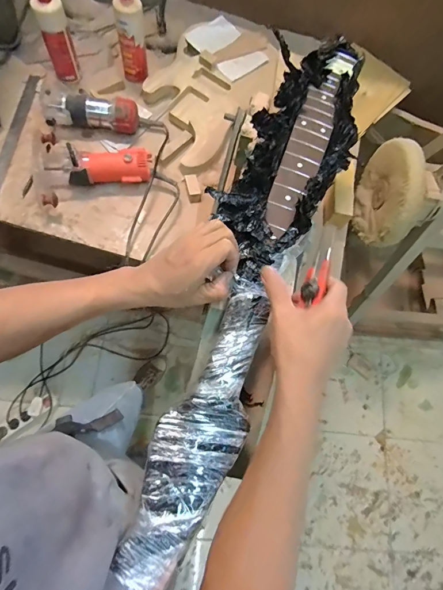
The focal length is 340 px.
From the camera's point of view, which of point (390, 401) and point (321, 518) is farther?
point (390, 401)

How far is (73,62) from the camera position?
2.869 ft

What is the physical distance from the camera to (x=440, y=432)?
1.382 metres

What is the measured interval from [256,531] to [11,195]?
32.87 inches

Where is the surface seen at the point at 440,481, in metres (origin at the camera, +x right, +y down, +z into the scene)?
(0.885, 0.753, 1.374)

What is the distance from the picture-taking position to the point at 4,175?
80.0 centimetres

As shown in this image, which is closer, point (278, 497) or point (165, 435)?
point (278, 497)

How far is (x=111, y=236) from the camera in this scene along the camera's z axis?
2.603ft

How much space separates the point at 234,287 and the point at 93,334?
3.677 feet

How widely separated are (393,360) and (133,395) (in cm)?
117.6

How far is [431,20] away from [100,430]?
1407 millimetres

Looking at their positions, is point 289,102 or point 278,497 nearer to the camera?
point 278,497

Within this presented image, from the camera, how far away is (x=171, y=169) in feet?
2.817

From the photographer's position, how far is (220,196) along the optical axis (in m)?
0.475

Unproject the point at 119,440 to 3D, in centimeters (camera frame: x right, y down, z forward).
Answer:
(-19.9, 28.3, 66.4)

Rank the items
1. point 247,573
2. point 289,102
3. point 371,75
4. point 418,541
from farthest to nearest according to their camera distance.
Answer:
1. point 418,541
2. point 371,75
3. point 289,102
4. point 247,573

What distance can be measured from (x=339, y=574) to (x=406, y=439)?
55.3 cm

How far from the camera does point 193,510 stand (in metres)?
0.355

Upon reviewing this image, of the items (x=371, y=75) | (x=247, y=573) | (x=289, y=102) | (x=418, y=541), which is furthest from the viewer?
(x=418, y=541)

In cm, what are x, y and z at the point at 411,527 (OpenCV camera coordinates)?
(73.1, 89.5, 131.0)

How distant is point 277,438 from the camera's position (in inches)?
12.93

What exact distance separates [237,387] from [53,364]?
3.864 feet

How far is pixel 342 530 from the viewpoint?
4.233ft
